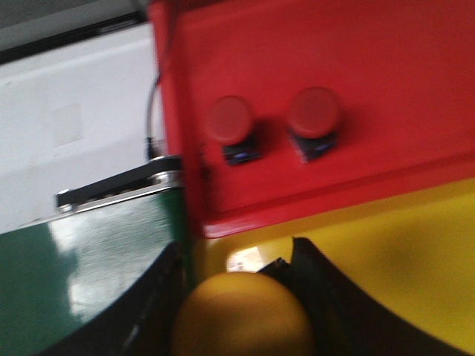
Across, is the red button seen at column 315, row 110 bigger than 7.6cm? nope
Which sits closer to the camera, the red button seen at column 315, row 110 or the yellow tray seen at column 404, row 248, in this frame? the red button
